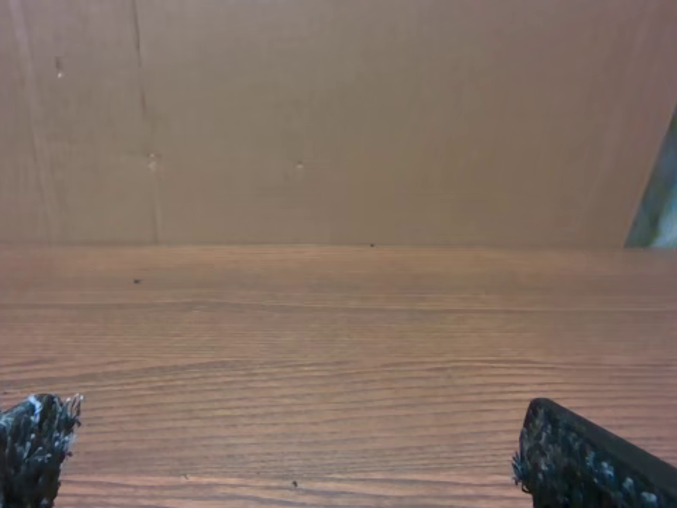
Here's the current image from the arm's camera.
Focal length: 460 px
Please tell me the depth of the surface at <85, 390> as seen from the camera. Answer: 0.356 m.
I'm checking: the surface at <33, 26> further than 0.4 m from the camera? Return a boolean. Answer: True
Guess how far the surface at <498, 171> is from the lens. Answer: 0.621 m.
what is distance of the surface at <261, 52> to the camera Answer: 0.533 m.
